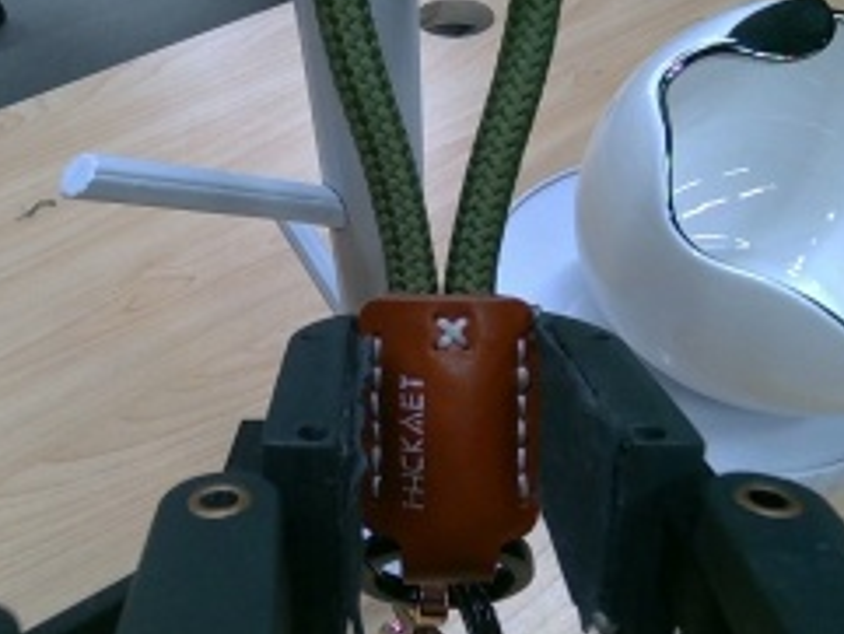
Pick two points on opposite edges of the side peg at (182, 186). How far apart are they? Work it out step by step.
Physical size: about 4.8 cm
Endpoints: (65, 174), (340, 203)
Size in the image = sqrt((340 - 65)^2 + (203 - 174)^2) = 277 px
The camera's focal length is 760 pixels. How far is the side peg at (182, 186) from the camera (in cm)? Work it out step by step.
Depth = focal length * physical size / size in the image = 760 * 4.8 / 277 = 13.2 cm
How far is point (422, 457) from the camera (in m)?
0.095
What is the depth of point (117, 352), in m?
0.303
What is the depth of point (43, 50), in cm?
169.3
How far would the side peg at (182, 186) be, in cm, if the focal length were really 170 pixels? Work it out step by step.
Depth = focal length * physical size / size in the image = 170 * 4.8 / 277 = 2.9 cm
